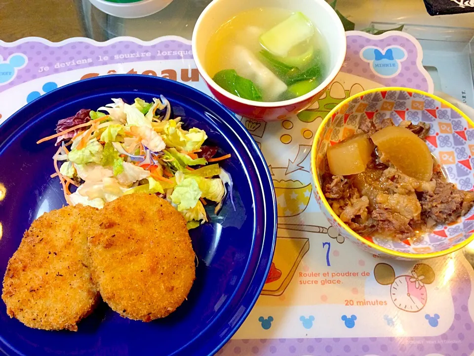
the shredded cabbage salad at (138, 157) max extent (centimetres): 15.4
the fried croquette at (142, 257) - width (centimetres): 8.8
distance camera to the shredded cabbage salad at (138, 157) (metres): 0.376
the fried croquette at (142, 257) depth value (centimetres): 33.1
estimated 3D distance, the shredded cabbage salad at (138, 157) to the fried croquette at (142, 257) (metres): 0.085
